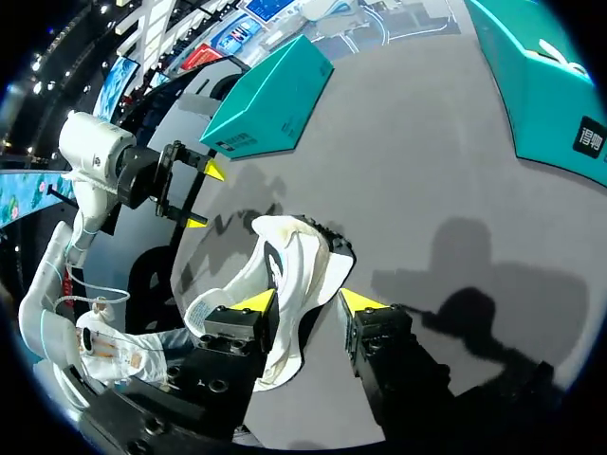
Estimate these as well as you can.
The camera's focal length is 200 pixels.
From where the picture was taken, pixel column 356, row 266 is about 242 mm away.
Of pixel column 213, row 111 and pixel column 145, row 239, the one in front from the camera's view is pixel column 213, row 111.
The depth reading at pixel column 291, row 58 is 352 mm.
